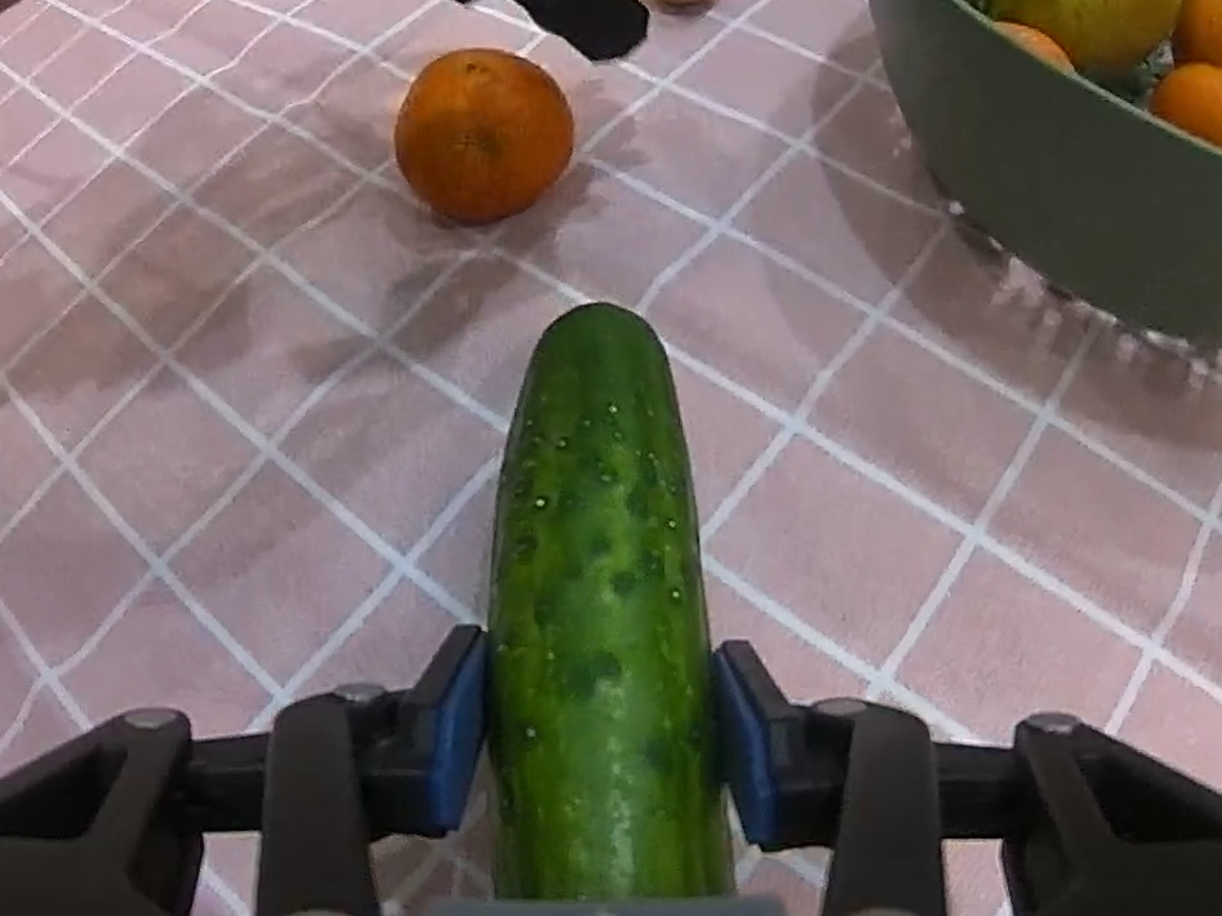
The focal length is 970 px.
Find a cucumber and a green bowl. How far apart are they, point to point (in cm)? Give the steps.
Cucumber: pixel (600, 640), depth ≈ 12.4 cm
Green bowl: pixel (1181, 238), depth ≈ 16.5 cm
Offset in the image plane ≈ 13.2 cm
Depth offset = 16.5 - 12.4 = 4.1 cm
Total distance = sqrt(offset in the image plane^2 + depth offset^2) = sqrt(13.2^2 + 4.1^2) = 13.8 cm
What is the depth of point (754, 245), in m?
0.243
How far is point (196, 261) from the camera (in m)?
0.260
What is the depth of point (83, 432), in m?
0.234
